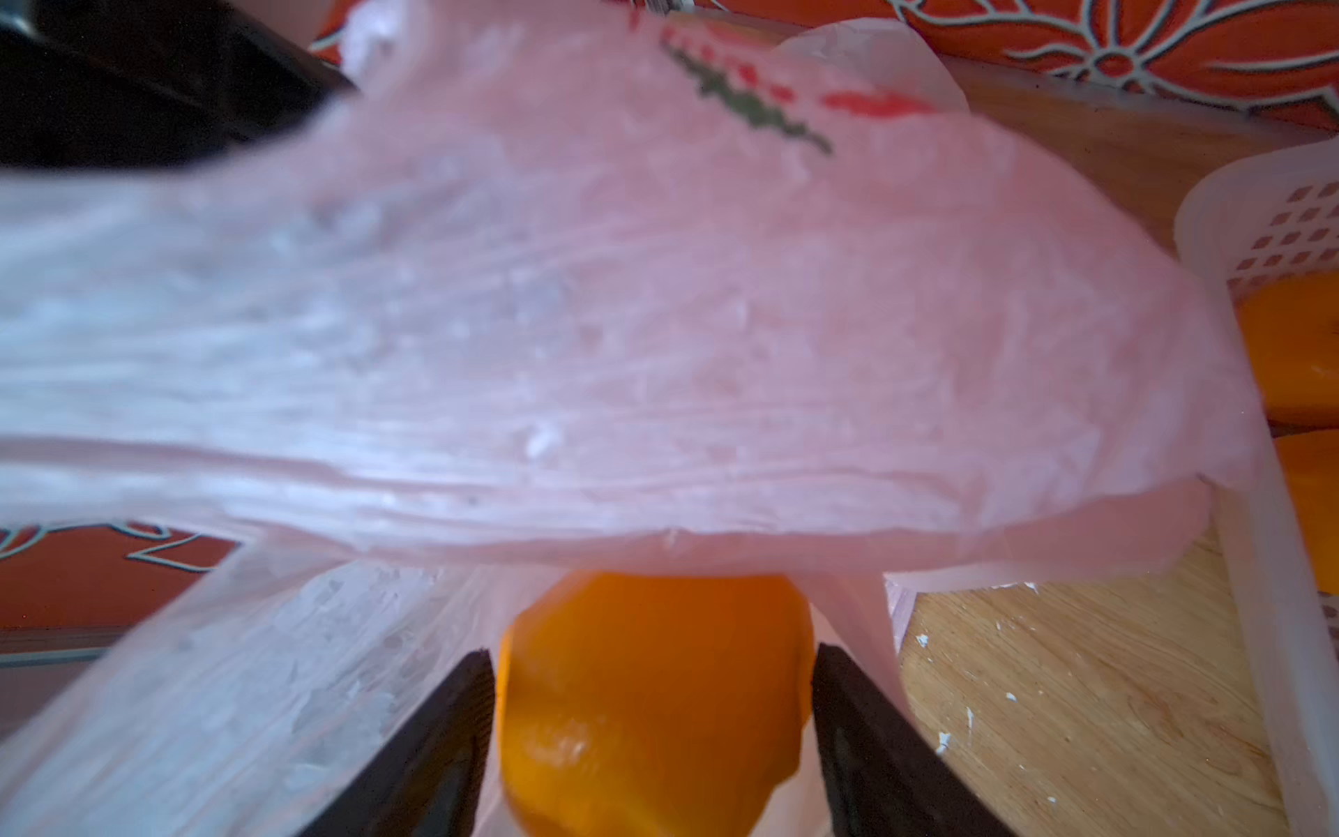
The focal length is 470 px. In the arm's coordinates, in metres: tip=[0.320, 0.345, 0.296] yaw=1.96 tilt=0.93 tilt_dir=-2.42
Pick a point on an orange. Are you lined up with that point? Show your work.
Orange: pixel (653, 718)
Going straight down, the gripper lands at: (658, 675)
Error right in the picture: about 0.004 m
Error up in the picture: about -0.005 m
Picture right, in the arm's axes = (cos(yaw), sin(yaw)) = (cos(1.96), sin(1.96)) = (-0.379, 0.925)
Picture up, in the arm's axes = (-sin(yaw), cos(yaw)) = (-0.925, -0.379)
Move = error right * picture right + error up * picture up = 0.004 * (-0.379, 0.925) + (-0.005) * (-0.925, -0.379) = (0.003, 0.006) m
New position = tip + move = (0.320, 0.345) + (0.003, 0.006) = (0.323, 0.351) m
Length of the move = sqrt(0.003^2 + 0.006^2) = 0.007 m
Lined up (within 0.02 m)? 0.007 < 0.02, so yes
